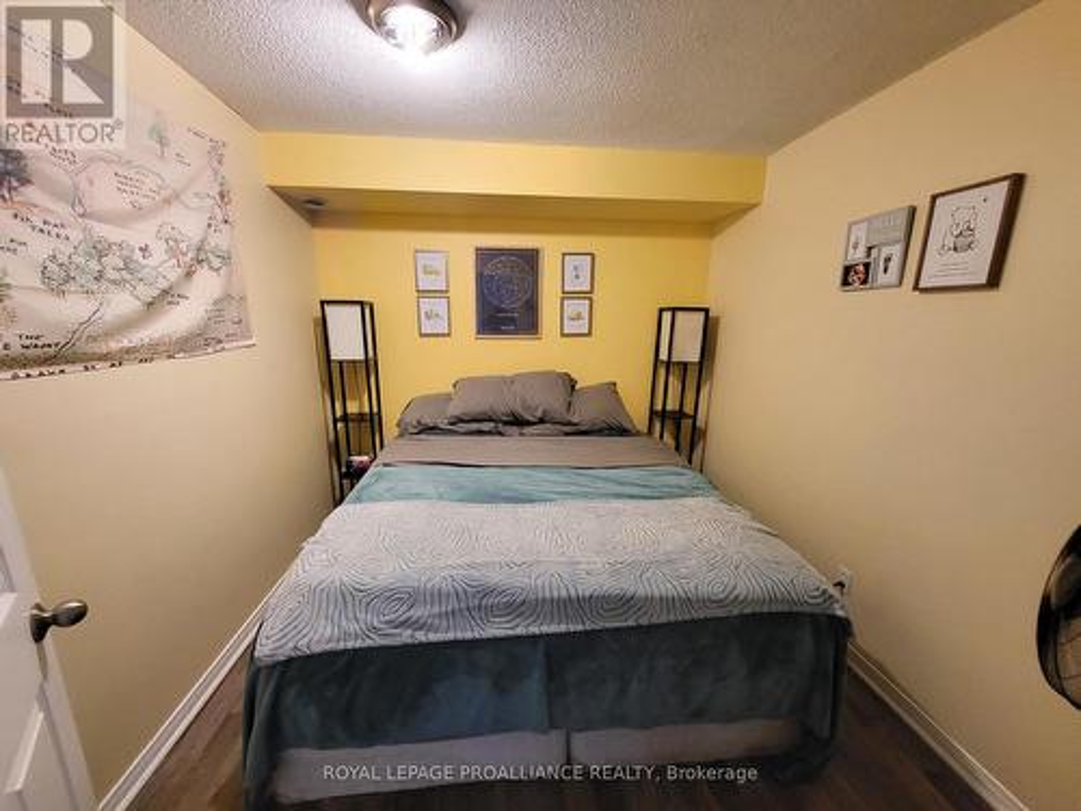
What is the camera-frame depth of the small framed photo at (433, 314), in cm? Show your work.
Opposite edges: (433, 296), (433, 337)
True size across the line of sight ≈ 27.5 cm
Size in pixels = 337 − 296 = 41 px
Focal length ≈ 400 px
Distance from the camera = focal length × true size ÷ size in pixels = 400 × 27.5 ÷ 41 = 268.3 cm
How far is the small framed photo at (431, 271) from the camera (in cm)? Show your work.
Opposite edges: (431, 250), (431, 293)
True size across the line of sight ≈ 27.7 cm
Size in pixels = 293 − 250 = 43 px
Distance from the camera = focal length × true size ÷ size in pixels = 400 × 27.7 ÷ 43 = 257.7 cm
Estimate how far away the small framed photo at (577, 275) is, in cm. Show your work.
Opposite edges: (577, 252), (577, 294)
True size across the line of sight ≈ 28.1 cm
Size in pixels = 294 − 252 = 42 px
Distance from the camera = focal length × true size ÷ size in pixels = 400 × 28.1 ÷ 42 = 267.6 cm
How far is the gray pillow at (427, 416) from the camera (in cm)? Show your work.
Opposite edges: (398, 435), (450, 394)
True size across the line of sight ≈ 40.7 cm
Size in pixels = √((450 − 398)² + (435 − 394)²) = 66 px
Distance from the camera = focal length × true size ÷ size in pixels = 400 × 40.7 ÷ 66 = 246.7 cm
